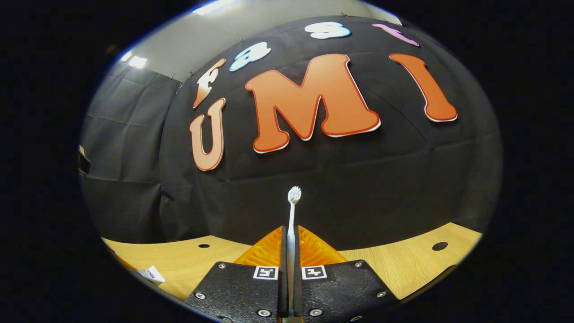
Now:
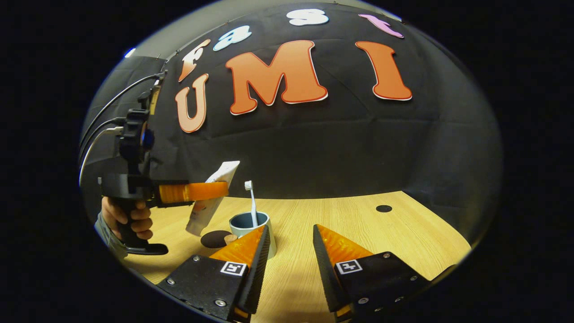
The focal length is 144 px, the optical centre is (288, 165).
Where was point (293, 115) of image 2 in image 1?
[337, 152]
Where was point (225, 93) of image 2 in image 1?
[246, 123]
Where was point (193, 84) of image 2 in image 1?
[209, 111]
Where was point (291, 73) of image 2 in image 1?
[330, 95]
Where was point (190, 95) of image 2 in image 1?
[205, 125]
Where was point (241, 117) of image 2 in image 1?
[268, 156]
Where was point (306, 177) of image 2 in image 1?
[355, 230]
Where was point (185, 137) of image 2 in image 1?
[200, 175]
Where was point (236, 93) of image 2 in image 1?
[260, 124]
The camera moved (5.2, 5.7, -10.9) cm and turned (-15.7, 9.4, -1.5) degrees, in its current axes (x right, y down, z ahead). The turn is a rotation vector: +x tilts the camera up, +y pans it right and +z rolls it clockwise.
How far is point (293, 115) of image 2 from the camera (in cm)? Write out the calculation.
Match in image 1: (337, 152)
Lens distortion: too large to triangulate
Depth ≈ 41.2 cm
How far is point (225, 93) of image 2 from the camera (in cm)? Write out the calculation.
Match in image 1: (246, 123)
Lens distortion: too large to triangulate
Depth ≈ 42.9 cm
